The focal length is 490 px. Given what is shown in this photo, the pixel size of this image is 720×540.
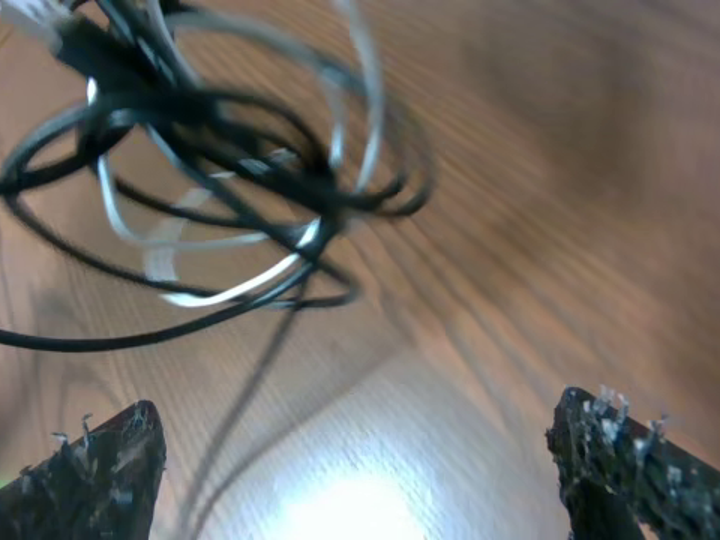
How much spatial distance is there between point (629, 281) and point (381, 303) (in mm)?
124

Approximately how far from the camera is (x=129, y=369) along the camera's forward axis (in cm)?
35.6

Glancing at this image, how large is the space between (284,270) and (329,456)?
0.12 metres

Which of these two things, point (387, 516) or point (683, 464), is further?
point (387, 516)

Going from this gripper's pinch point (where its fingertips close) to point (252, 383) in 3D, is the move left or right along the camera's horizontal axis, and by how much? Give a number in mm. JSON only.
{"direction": "left", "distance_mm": 64}

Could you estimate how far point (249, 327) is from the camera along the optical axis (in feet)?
1.04

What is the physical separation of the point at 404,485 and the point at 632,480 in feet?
0.62

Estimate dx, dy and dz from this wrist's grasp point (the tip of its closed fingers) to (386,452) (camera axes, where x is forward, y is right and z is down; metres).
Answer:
(0.156, 0.016, 0.059)

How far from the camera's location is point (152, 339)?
35.3 centimetres

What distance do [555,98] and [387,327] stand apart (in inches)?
6.18

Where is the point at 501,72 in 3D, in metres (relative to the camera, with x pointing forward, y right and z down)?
(0.291, 0.084, -0.117)

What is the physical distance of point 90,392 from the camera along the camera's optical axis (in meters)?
0.37

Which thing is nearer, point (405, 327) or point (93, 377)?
point (405, 327)

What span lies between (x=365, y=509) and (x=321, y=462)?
1.33 inches

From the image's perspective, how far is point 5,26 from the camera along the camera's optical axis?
2.288ft

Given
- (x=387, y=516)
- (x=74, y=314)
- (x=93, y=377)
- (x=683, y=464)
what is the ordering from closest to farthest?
1. (x=683, y=464)
2. (x=387, y=516)
3. (x=93, y=377)
4. (x=74, y=314)

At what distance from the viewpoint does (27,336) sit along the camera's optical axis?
0.42 metres

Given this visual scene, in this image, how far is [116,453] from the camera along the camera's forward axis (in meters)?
0.07

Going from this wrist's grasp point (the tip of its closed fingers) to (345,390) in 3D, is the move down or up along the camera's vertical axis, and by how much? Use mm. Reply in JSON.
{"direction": "down", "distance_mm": 33}

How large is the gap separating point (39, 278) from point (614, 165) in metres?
0.48

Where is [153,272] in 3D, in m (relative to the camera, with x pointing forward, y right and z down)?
(0.377, -0.162, 0.002)

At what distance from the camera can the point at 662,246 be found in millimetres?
224

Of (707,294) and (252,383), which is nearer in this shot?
(707,294)

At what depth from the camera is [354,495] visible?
25.1 centimetres

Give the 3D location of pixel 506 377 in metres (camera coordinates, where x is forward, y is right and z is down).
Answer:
(0.236, 0.070, 0.052)

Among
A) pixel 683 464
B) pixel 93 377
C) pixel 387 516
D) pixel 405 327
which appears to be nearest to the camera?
pixel 683 464

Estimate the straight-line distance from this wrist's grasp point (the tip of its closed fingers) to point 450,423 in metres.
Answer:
0.16
